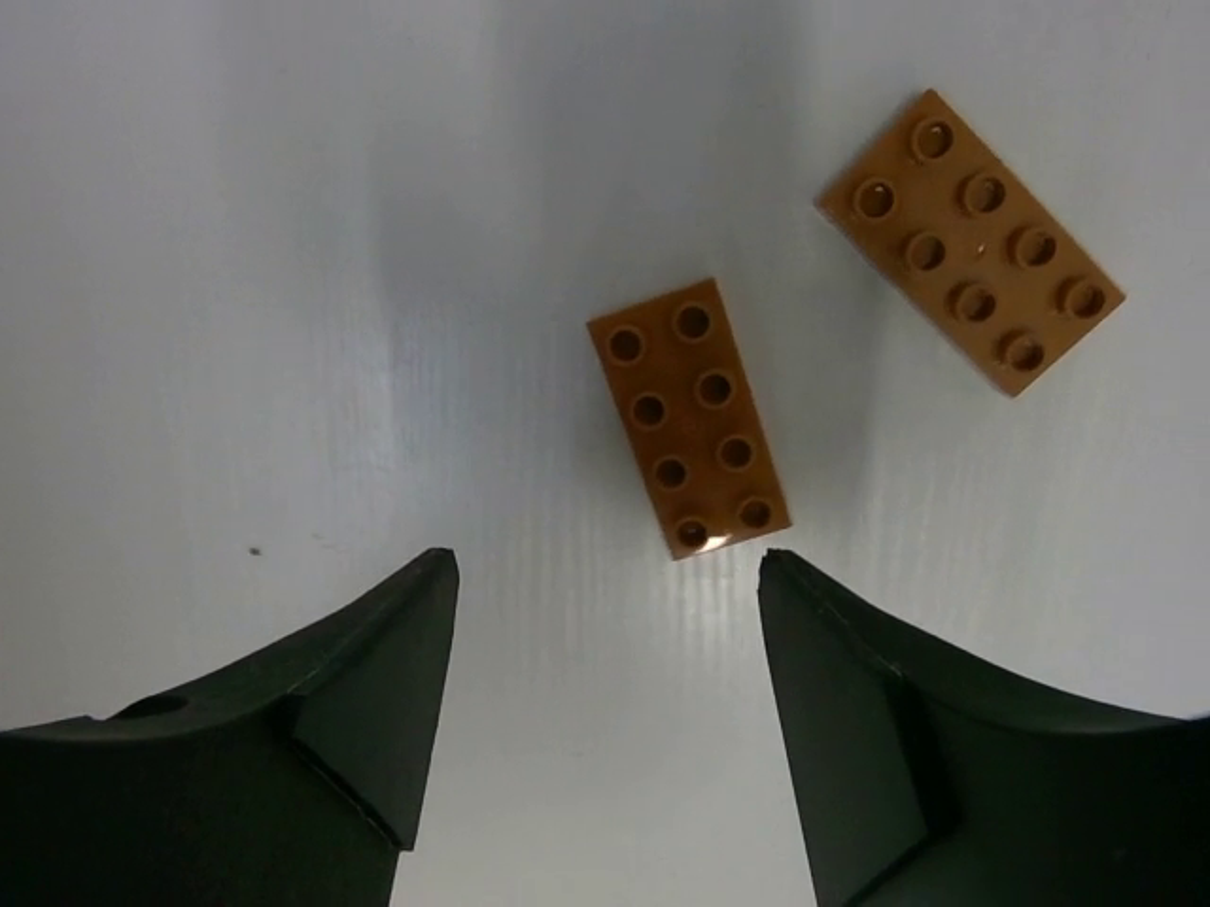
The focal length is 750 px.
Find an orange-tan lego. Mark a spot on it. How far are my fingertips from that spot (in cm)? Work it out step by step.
Where the fingertips would meet: pixel (604, 571), depth ≈ 14.9 cm
Orange-tan lego: pixel (942, 218), depth ≈ 15.9 cm
Ahead = object depth − fingertip depth = 15.9 − 14.9 = 1.0 cm
Right of the fingertips ≈ 7.2 cm
Down from the fingertips ≈ -7.4 cm
Straight-line distance = √(ahead² + right² + down²) = √(1.0² + 7.2² + (-7.4)²) = 10.4 cm
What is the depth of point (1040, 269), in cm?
15.8
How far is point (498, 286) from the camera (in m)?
0.18
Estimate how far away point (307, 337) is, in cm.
18.7
